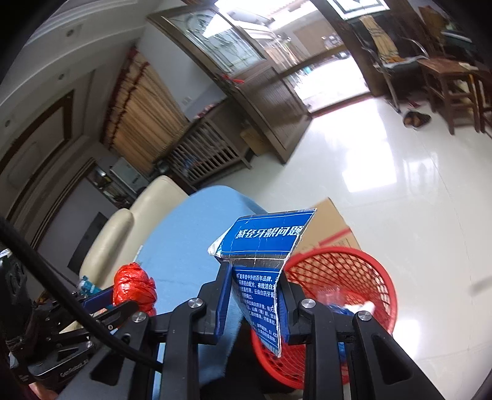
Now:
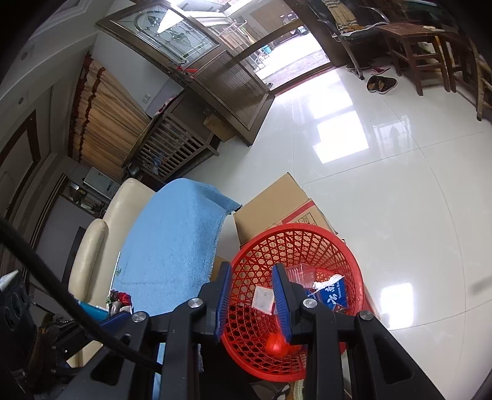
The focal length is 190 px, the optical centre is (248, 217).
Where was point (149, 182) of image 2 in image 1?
[180, 183]
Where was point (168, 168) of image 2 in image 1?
[199, 173]
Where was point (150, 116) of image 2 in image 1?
[188, 119]
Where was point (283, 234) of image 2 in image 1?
[329, 255]
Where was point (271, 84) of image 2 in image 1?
[310, 105]
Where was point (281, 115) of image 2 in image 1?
[318, 138]
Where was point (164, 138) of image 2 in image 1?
[200, 142]
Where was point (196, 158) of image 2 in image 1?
[228, 168]
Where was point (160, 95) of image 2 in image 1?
[201, 99]
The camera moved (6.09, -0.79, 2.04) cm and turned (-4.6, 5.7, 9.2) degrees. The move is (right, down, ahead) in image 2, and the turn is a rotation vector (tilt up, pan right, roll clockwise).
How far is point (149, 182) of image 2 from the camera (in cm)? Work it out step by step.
In image 1: (180, 183)
Lens distortion: too large to triangulate
Depth by eye: about 288.9 cm
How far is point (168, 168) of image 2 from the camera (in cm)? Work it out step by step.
In image 1: (199, 173)
Lens distortion: too large to triangulate
Depth by eye: about 253.8 cm
